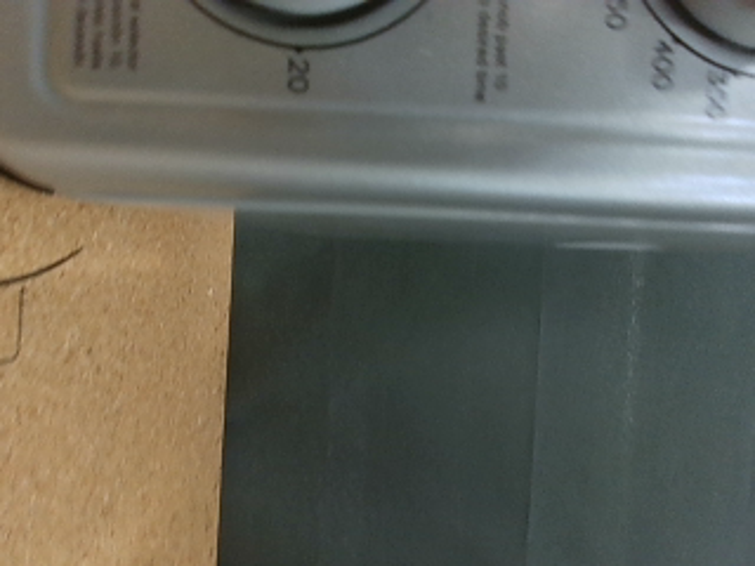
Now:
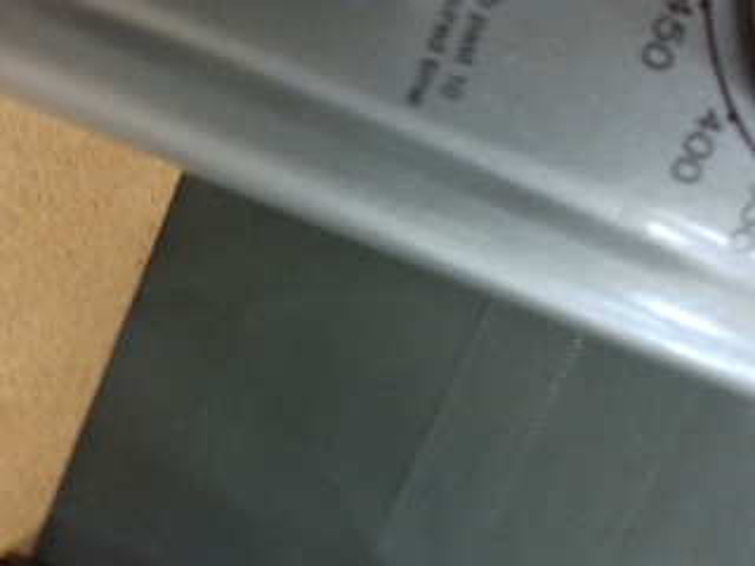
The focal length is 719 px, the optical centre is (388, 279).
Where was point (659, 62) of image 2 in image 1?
[618, 24]
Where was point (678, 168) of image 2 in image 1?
[656, 83]
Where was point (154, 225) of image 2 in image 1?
[223, 352]
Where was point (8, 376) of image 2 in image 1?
[148, 524]
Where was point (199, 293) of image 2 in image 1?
[281, 402]
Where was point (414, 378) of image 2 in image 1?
[499, 409]
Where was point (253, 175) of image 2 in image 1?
[397, 181]
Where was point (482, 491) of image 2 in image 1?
[601, 493]
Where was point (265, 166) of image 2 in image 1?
[402, 172]
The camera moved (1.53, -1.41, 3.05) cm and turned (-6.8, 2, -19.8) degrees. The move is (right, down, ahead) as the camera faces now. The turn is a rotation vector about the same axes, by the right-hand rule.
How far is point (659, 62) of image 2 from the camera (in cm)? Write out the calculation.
Match in image 1: (618, 24)
Lens distortion: small
Corrected for the turn = (618, 24) rotated by (6.8, -2, 19.8) degrees = (690, 23)
Disparity in y = 23 - 62 = -39 px
Pixels from centre = 23 - 279 = -256 px
Depth = (focal length · move down - pixels from centre · move ahead) / disparity = (719 · (-1.41) - (-256) · 3.05) / (-39) = (-1013.79 - (-780.8)) / (-39) = -232.99 / (-39) = 6.0 cm
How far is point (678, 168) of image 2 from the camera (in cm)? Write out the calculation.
Match in image 1: (656, 83)
Lens distortion: small
Corrected for the turn = (656, 83) rotated by (6.8, -2, 19.8) degrees = (702, 95)
Disparity in y = 95 - 168 = -73 px
Pixels from centre = 95 - 279 = -184 px
Depth = (focal length · move down - pixels from centre · move ahead) / disparity = (719 · (-1.41) - (-184) · 3.05) / (-73) = (-1013.79 - (-561.2)) / (-73) = -452.59 / (-73) = 6.2 cm
